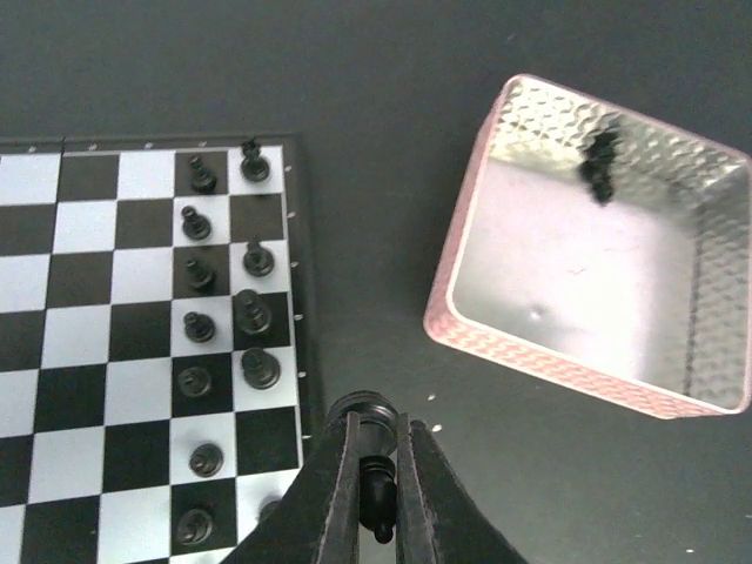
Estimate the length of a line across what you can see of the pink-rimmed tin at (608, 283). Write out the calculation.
Physical span ≈ 18.0 cm
Opposite edges: (573, 388), (663, 122)
Span in the image = √((663 − 573)² + (388 − 122)²) = 281 px
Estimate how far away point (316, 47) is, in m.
0.335
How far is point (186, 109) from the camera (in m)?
0.306
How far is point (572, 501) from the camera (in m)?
0.260
